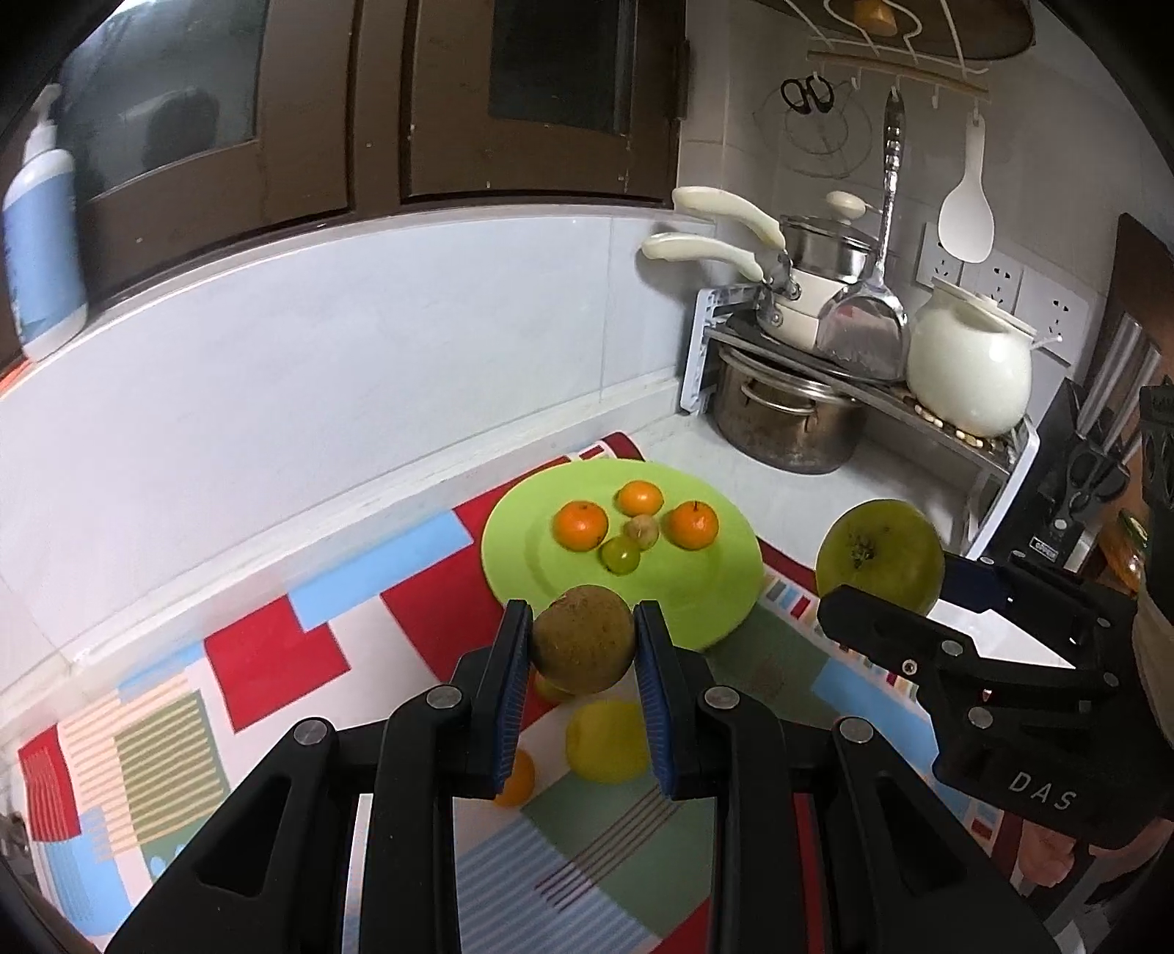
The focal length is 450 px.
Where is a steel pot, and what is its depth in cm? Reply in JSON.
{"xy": [800, 409], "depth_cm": 40.3}
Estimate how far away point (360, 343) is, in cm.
26.9
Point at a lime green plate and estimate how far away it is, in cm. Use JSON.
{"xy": [706, 591], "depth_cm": 32.5}
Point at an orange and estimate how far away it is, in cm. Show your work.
Position in the image: (580, 525)
Opposite edges: (561, 545), (599, 506)
Apparent size = sqrt((599 - 561)^2 + (545 - 506)^2) = 54 px
True size: about 4.2 cm
Distance = focal length * true size / apparent size = 450 * 4.2 / 54 = 35.0 cm
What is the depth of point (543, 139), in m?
0.328
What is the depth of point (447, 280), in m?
0.291
